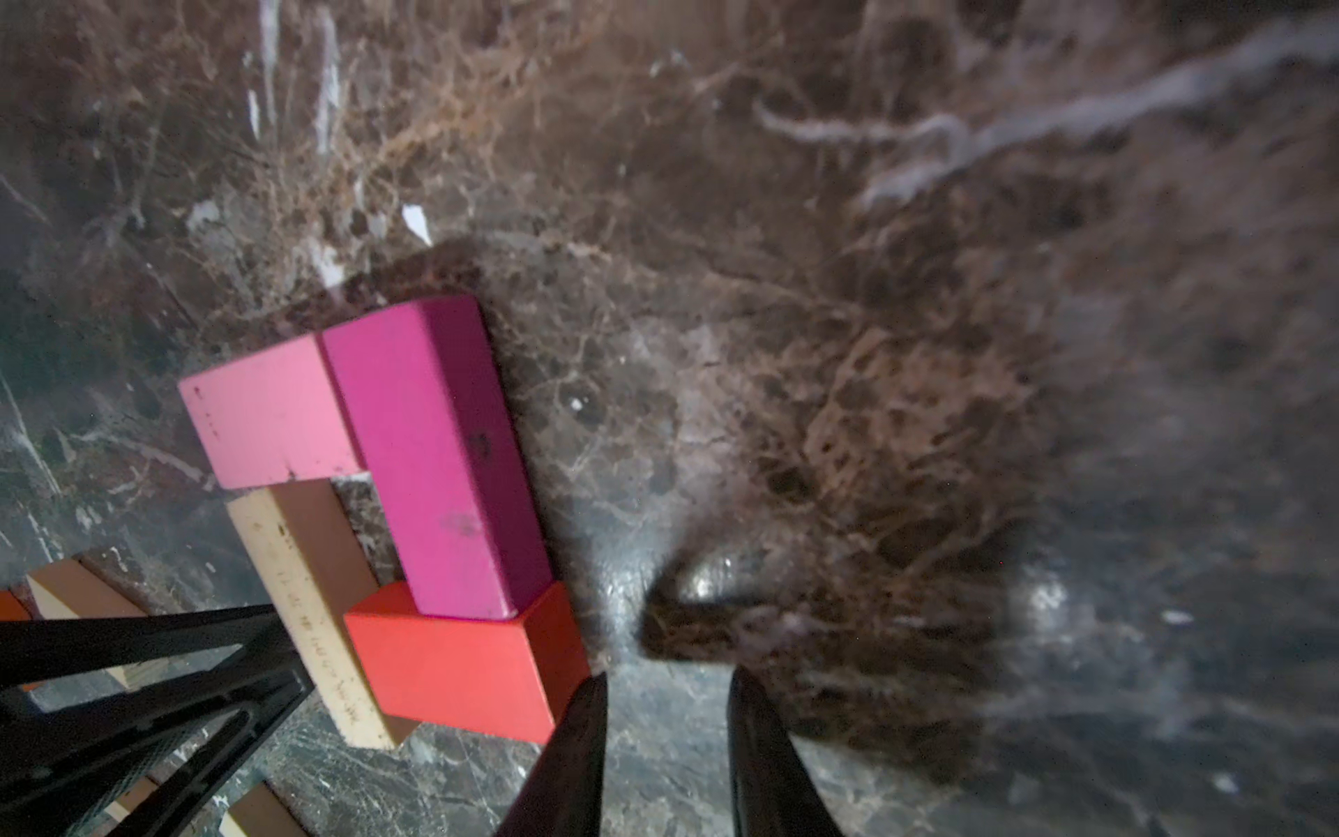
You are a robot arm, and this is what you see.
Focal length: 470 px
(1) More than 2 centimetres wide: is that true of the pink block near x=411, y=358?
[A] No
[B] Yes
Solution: [B]
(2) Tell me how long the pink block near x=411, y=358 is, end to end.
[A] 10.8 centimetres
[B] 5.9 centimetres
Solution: [B]
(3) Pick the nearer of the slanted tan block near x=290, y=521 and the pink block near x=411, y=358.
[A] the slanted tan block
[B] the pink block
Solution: [B]
